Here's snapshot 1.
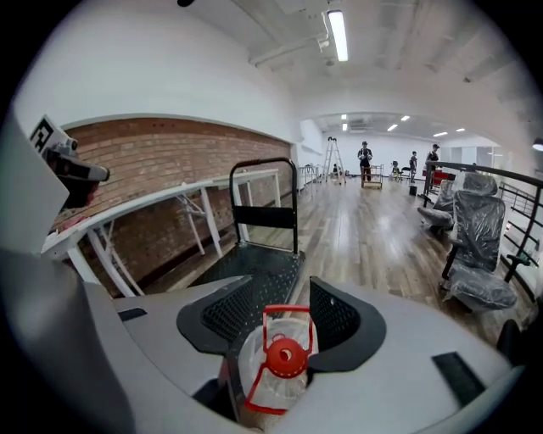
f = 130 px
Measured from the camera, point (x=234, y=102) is 1.32 m away.
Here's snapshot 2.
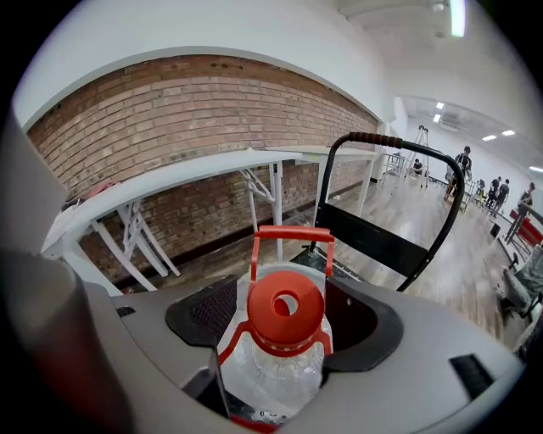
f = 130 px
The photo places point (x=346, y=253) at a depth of 0.96 m.
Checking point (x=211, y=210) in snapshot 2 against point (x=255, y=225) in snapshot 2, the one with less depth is point (x=211, y=210) in snapshot 2.
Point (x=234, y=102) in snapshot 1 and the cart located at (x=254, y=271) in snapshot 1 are 1.99 m apart.
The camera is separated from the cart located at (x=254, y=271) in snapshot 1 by 0.78 m.
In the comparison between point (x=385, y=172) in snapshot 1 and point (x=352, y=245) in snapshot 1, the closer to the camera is point (x=352, y=245) in snapshot 1.
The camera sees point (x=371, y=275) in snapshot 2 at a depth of 0.76 m.
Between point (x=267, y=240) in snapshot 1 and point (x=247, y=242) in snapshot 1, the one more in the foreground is point (x=247, y=242) in snapshot 1.
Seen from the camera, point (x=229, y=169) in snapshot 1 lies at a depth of 1.63 m.
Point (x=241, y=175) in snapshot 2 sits 0.94 m from the camera.
